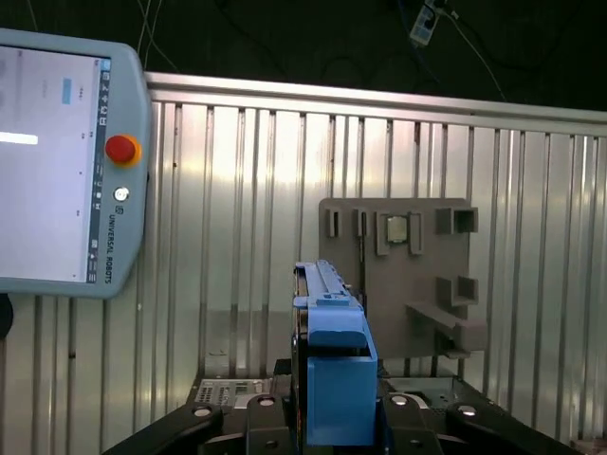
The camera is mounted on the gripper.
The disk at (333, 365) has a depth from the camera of 113 mm.
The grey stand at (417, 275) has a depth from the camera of 513 mm.
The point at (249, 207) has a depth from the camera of 493 mm.
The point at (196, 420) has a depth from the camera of 102 mm.
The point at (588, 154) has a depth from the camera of 552 mm.
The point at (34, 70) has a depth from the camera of 426 mm.
